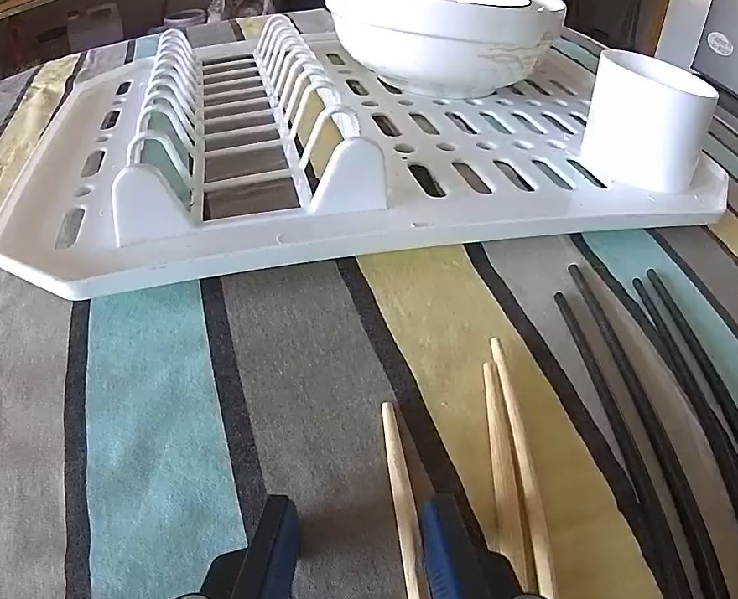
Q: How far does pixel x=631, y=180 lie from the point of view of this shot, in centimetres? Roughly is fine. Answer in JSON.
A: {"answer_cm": 25}
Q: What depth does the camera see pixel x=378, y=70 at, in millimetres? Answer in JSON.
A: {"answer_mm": 304}
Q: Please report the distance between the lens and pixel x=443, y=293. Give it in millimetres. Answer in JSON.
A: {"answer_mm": 188}
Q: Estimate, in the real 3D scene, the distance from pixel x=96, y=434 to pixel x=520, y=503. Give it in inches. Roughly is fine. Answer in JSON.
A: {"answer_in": 5}
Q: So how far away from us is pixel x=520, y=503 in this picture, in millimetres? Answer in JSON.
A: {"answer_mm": 129}
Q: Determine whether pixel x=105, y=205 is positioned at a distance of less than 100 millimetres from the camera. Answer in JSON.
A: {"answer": false}
